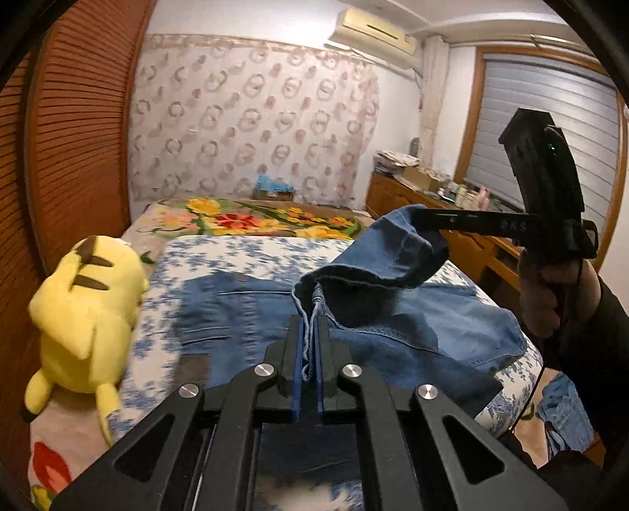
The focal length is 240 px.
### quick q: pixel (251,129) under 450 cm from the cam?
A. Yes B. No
A. Yes

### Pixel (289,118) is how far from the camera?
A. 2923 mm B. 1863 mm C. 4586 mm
B. 1863 mm

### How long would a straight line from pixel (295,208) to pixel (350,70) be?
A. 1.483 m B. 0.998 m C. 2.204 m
A. 1.483 m

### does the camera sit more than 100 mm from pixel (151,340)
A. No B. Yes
B. Yes

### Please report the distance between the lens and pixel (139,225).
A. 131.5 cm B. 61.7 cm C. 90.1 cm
C. 90.1 cm

